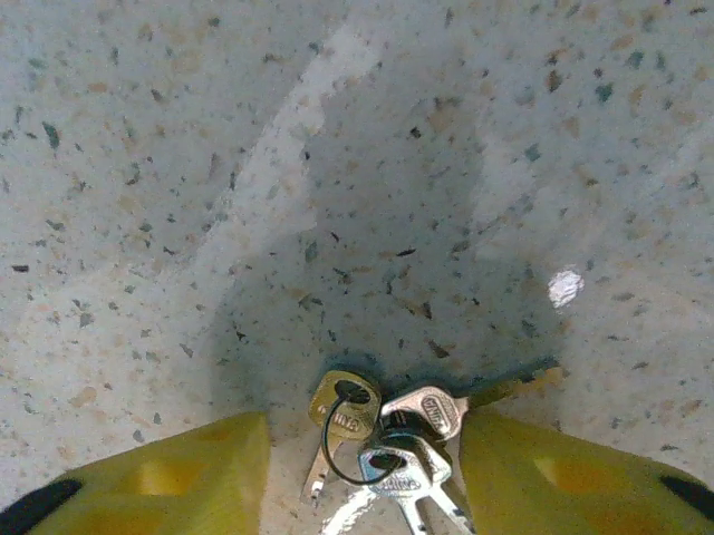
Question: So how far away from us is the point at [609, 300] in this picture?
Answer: 8.0 centimetres.

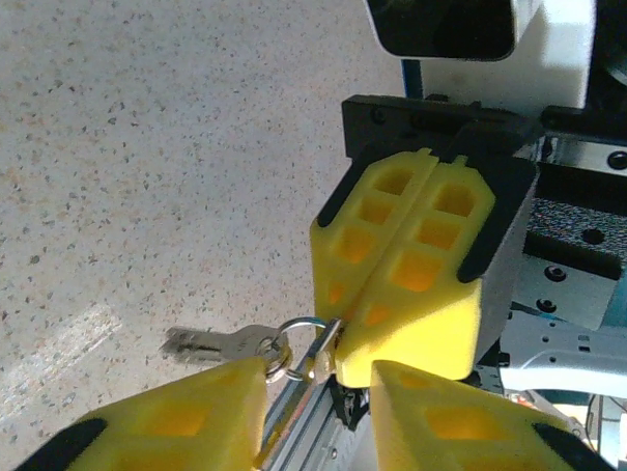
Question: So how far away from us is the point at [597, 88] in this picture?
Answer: 16.6 centimetres.

